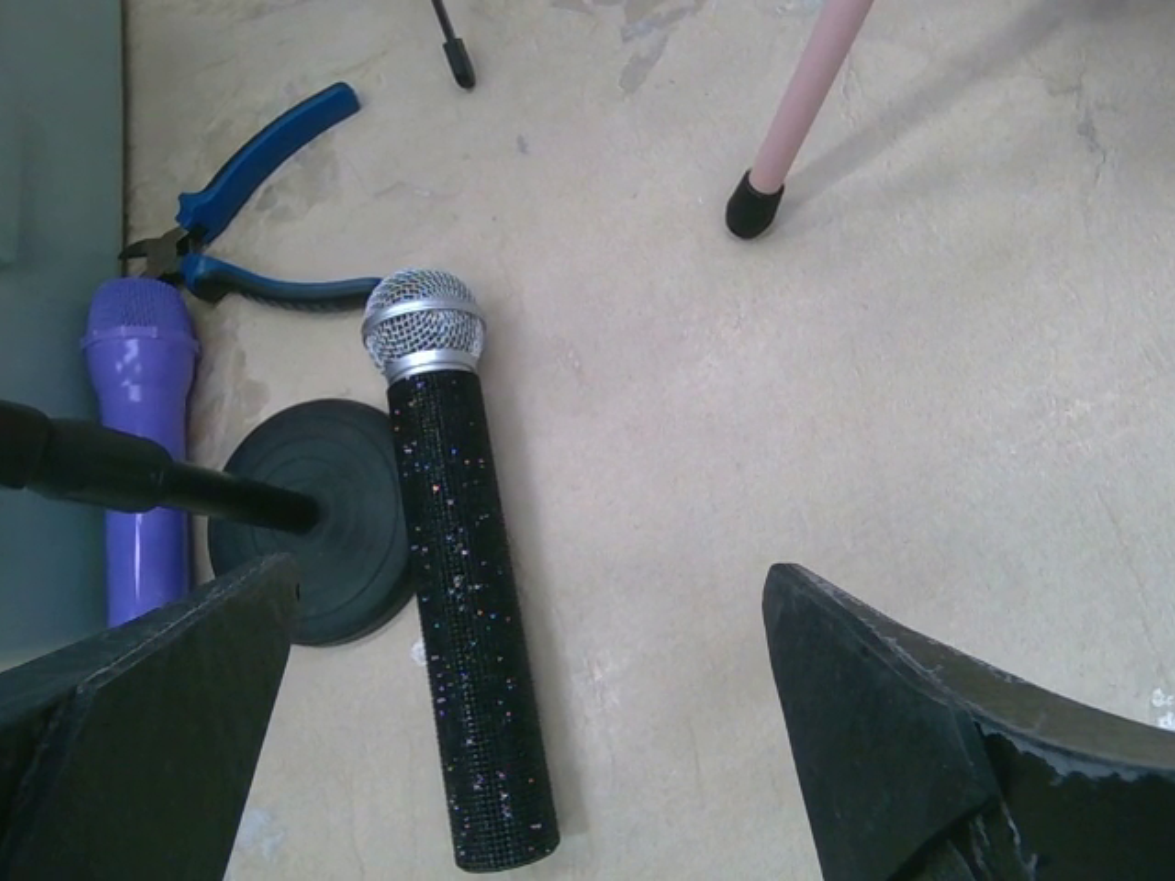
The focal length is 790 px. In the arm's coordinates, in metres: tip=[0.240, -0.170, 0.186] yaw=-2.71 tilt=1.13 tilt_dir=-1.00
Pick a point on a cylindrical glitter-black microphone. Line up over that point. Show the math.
Cylindrical glitter-black microphone: pixel (419, 312)
Going straight down, the gripper lands at: (673, 622)
Gap right in the picture: about -0.089 m
Gap up in the picture: about 0.118 m
Picture right, in the arm's axes = (cos(yaw), sin(yaw)) = (cos(-2.71), sin(-2.71)) = (-0.908, -0.418)
Picture up, in the arm's axes = (-sin(yaw), cos(yaw)) = (0.418, -0.908)
Move = gap right * picture right + gap up * picture up = -0.089 * (-0.908, -0.418) + 0.118 * (0.418, -0.908) = (0.130, -0.070) m
Target = tip + move = (0.240, -0.170) + (0.130, -0.070) = (0.370, -0.240) m
Distance to move = sqrt(0.130^2 + (-0.070)^2) = 0.148 m
Lined up to begin with (within 0.02 m)? 0.148 >= 0.02, so no
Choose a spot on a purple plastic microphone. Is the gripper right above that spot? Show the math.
Purple plastic microphone: pixel (138, 344)
Going straight down, the gripper lands at: (673, 622)
Gap right in the picture: about -0.230 m
Gap up in the picture: about 0.121 m
Picture right, in the arm's axes = (cos(yaw), sin(yaw)) = (cos(-2.71), sin(-2.71)) = (-0.908, -0.418)
Picture up, in the arm's axes = (-sin(yaw), cos(yaw)) = (0.418, -0.908)
Move = gap right * picture right + gap up * picture up = -0.230 * (-0.908, -0.418) + 0.121 * (0.418, -0.908) = (0.259, -0.014) m
Target = tip + move = (0.240, -0.170) + (0.259, -0.014) = (0.499, -0.184) m
Distance to move = sqrt(0.259^2 + (-0.014)^2) = 0.259 m
Lined up (within 0.02 m)? 0.259 >= 0.02, so no
